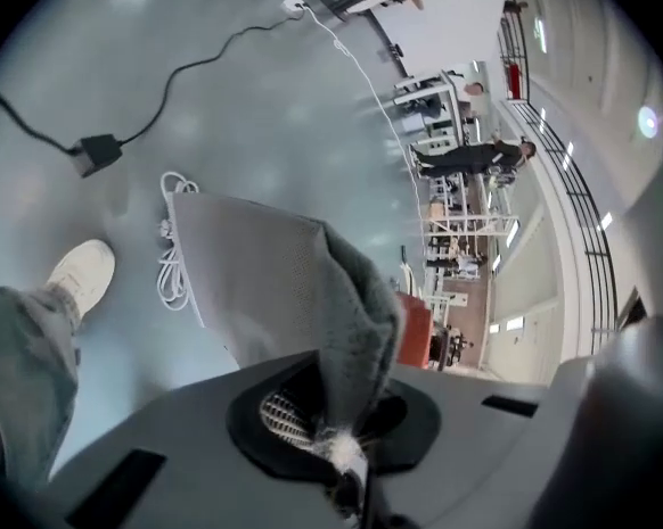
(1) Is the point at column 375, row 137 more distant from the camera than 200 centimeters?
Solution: No
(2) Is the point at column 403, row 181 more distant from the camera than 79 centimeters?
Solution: Yes
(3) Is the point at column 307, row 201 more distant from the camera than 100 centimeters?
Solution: No
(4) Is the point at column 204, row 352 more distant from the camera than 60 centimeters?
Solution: No
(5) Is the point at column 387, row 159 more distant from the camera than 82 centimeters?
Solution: Yes
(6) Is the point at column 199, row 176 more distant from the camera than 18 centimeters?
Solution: Yes
